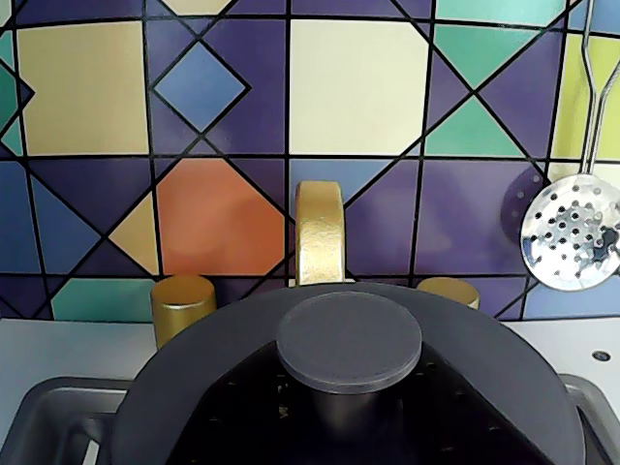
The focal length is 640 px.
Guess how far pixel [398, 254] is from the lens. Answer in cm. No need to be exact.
28 cm
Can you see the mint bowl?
No
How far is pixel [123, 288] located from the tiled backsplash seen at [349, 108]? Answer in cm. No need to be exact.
13 cm
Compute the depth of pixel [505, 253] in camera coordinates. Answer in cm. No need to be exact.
28 cm
